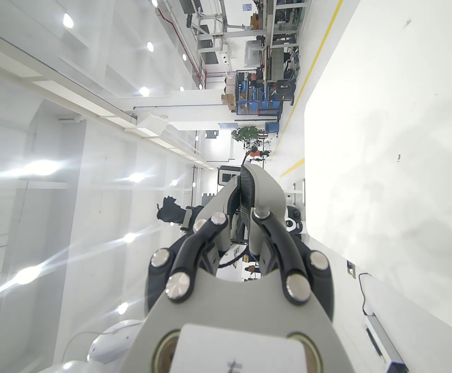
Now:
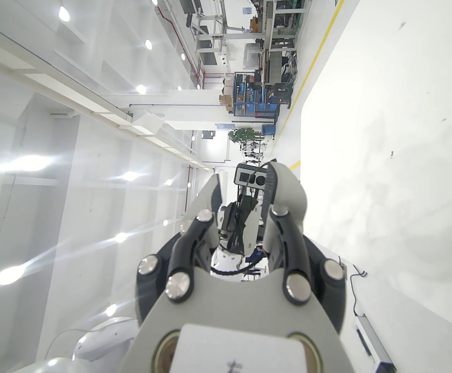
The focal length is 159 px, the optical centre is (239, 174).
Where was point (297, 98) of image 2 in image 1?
[300, 95]
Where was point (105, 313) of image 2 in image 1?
[117, 311]
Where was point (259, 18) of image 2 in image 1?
[259, 15]
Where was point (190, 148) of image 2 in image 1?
[194, 148]
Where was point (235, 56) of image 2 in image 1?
[236, 54]
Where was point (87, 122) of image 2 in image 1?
[94, 126]
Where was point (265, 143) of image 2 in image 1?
[269, 141]
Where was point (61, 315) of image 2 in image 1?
[75, 313]
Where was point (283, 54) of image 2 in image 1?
[285, 50]
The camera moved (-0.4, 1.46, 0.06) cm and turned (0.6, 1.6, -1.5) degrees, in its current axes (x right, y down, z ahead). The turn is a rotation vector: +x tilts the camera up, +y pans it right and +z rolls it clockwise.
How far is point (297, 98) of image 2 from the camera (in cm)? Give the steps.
Same point in image 1: (300, 95)
Lens distortion: small
Corrected for the turn = (300, 95) rotated by (-0.6, -1.6, 1.5) degrees = (297, 99)
Parallax in y = 99 − 98 = 1 px, too small to triangulate
Depth ≈ 308.5 cm
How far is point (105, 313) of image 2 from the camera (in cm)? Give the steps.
Same point in image 1: (117, 311)
Lens distortion: small
Corrected for the turn = (117, 311) rotated by (-0.6, -1.6, 1.5) degrees = (105, 314)
Parallax in y = 314 − 313 = 1 px, too small to triangulate
Depth ≈ 437.1 cm
